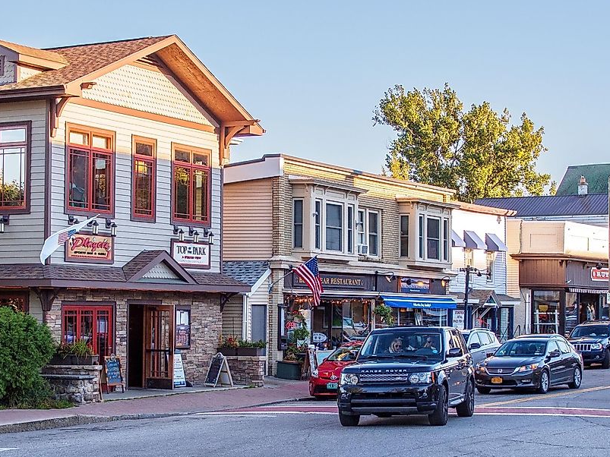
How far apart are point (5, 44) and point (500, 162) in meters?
52.4

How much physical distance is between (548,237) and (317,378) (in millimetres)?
27717

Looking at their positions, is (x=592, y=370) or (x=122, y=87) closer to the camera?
(x=122, y=87)

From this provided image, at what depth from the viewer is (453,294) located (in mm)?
47656

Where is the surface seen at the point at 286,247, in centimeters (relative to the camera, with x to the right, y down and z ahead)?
(-58, 59, 3724)

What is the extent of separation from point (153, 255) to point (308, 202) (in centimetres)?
876

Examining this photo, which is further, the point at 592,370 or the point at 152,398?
the point at 592,370

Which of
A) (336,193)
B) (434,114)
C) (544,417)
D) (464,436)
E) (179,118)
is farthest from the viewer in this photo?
(434,114)

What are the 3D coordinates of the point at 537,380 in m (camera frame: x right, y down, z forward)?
(5.72, 3.75, 29.11)

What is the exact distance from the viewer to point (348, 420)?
68.0 feet

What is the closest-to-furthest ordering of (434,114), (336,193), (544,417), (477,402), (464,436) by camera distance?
(464,436) → (544,417) → (477,402) → (336,193) → (434,114)

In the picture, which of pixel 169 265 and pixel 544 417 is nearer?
pixel 544 417

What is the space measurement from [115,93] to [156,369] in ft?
24.1

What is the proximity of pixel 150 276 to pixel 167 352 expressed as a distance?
8.24 ft

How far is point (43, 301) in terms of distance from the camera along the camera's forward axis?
2702cm

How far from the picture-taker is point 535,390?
29.6 metres

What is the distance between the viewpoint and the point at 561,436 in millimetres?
18740

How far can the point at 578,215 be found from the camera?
7550 centimetres

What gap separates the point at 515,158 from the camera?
252 ft

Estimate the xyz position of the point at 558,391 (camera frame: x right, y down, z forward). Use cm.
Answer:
(645, 414, 3004)

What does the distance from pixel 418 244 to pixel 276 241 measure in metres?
8.55

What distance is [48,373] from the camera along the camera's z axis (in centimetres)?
2600

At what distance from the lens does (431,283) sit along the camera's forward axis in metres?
45.3
